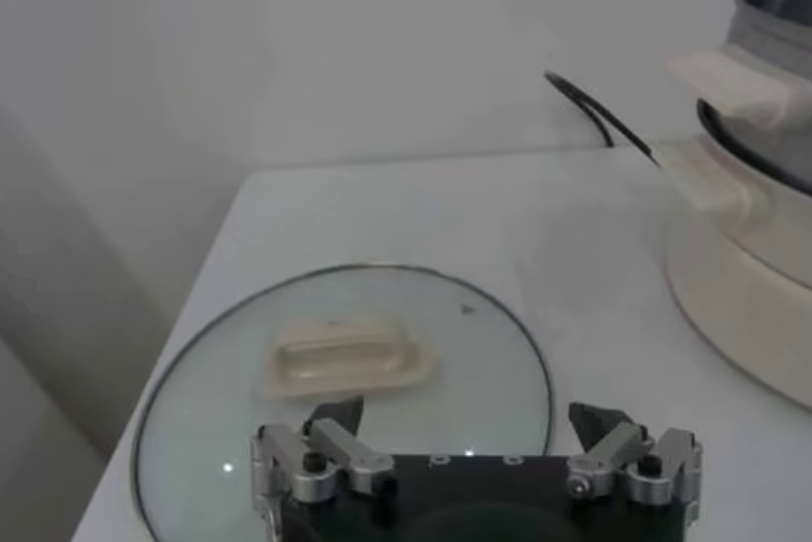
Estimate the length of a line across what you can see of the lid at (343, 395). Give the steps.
Physical size ≈ 28.1 cm
Endpoints: (134, 484), (519, 322)
Size in the image = √((519 − 134)² + (484 − 322)²) = 418 px
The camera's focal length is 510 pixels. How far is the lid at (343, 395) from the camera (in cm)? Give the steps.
Distance from the camera = focal length × physical size ÷ size in the image = 510 × 28.1 ÷ 418 = 34.3 cm
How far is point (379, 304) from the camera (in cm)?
42.0
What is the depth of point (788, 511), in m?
0.290
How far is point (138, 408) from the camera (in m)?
0.349
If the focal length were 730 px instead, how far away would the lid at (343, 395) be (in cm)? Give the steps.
Distance from the camera = focal length × physical size ÷ size in the image = 730 × 28.1 ÷ 418 = 49.1 cm
